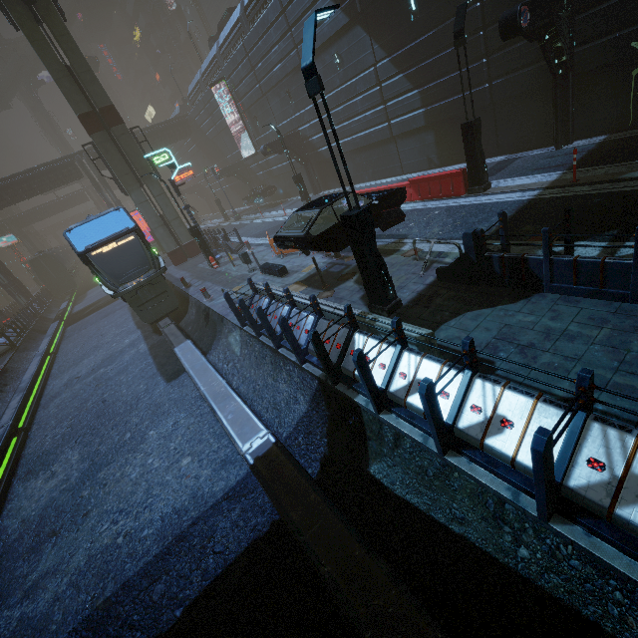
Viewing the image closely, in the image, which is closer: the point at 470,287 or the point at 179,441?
the point at 470,287

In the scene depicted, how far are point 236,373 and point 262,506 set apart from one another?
4575 millimetres

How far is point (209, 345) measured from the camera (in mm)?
12227

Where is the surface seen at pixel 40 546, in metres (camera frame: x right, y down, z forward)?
(-6.23, 5.10, 7.14)

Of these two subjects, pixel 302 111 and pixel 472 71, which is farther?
pixel 302 111

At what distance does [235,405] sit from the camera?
7.48 m

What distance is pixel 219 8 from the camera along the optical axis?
40531 millimetres

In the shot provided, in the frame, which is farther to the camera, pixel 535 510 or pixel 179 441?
pixel 179 441

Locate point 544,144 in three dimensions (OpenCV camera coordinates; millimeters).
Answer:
(9755, -7558, 13781)

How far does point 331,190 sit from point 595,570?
2623cm

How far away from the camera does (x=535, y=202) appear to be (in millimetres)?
9523

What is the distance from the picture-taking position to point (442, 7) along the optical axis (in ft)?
45.3

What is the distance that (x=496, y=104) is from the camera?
1429 cm

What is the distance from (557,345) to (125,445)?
10681 mm

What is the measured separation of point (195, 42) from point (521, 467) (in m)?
74.2

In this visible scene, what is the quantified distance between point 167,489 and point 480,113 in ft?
62.5

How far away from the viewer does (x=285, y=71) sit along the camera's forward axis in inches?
891

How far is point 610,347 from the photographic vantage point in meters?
4.60

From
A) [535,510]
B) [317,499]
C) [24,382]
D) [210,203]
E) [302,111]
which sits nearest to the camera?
[535,510]

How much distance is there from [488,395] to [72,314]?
37.0 m

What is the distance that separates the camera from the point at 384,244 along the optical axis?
11406 mm

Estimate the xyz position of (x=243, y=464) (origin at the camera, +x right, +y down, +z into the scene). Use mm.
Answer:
(-1623, 3128, 6879)

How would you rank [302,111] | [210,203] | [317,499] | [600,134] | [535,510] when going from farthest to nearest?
[210,203] → [302,111] → [600,134] → [317,499] → [535,510]
